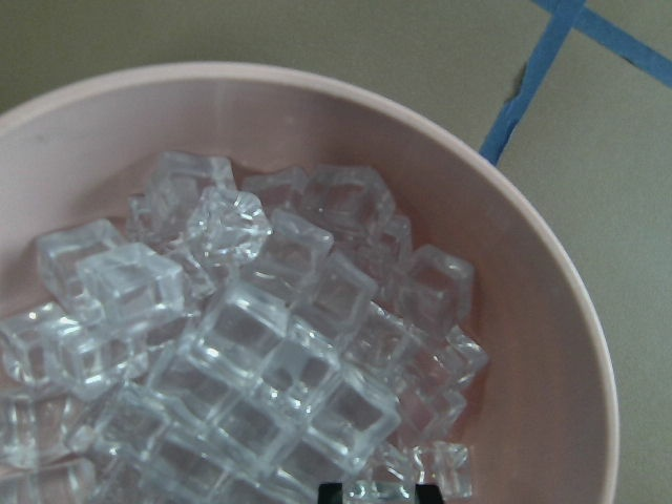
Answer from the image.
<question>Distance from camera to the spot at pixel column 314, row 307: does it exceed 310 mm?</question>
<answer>no</answer>
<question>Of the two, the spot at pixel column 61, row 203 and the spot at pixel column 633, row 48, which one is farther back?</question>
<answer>spot at pixel column 633, row 48</answer>
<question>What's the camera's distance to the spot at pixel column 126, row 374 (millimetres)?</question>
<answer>154</answer>
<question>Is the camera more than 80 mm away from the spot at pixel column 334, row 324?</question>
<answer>yes</answer>
